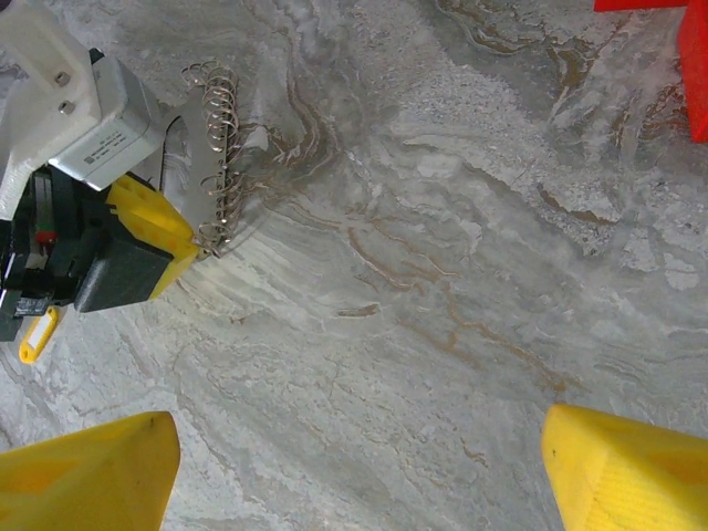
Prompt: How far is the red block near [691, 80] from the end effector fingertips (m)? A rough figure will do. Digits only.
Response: 0.22

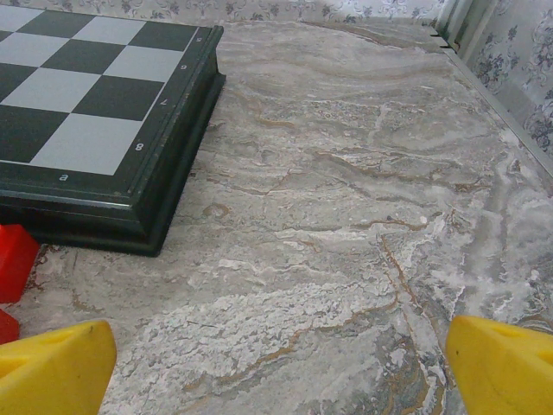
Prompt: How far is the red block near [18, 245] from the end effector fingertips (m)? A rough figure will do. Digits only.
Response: 0.14

